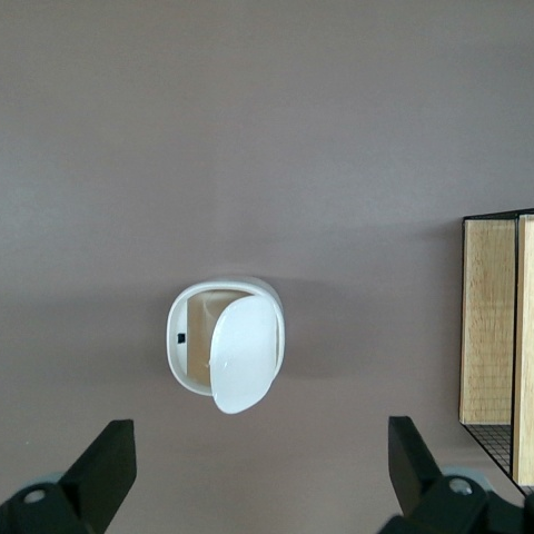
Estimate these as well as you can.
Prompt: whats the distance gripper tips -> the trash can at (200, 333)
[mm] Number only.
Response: 344

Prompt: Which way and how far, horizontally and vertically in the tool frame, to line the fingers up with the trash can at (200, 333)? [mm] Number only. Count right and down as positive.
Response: -96, 63

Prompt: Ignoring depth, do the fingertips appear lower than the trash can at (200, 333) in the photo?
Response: yes

